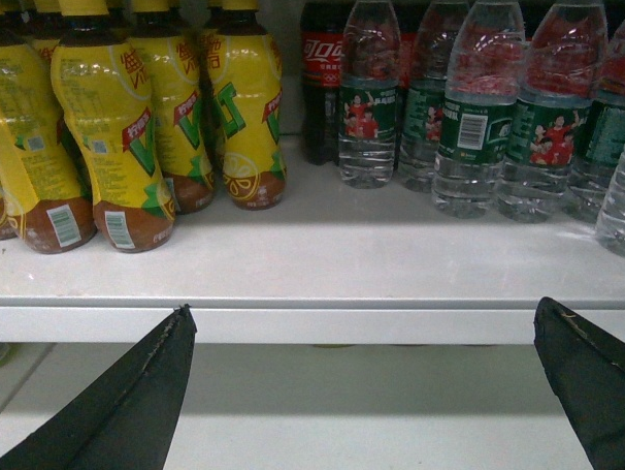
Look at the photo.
Input: How far does the TCP still need to travel forward to reach the level of the cola bottle (metres)?
Output: Along where the gripper points, the separation between its tips and the cola bottle is 0.424 meters.
